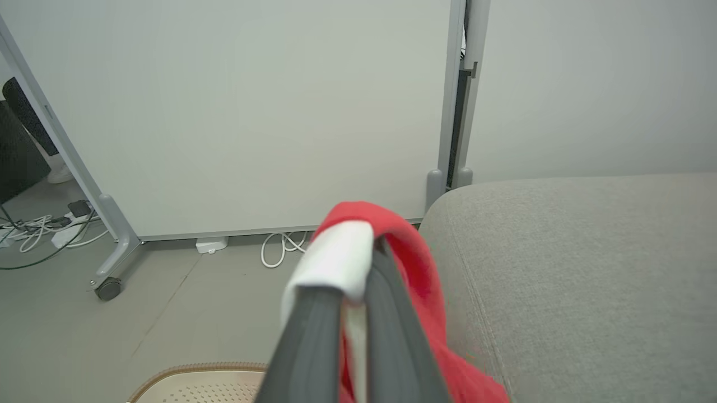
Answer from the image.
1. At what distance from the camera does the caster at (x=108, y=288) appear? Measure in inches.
29.4in
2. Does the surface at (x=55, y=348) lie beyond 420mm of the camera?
Yes
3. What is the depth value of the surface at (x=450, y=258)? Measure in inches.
14.2in
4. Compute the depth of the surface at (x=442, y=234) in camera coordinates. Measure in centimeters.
40.3cm
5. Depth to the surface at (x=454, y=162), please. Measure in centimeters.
74.4cm
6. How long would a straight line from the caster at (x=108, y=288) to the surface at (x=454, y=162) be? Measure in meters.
1.033m
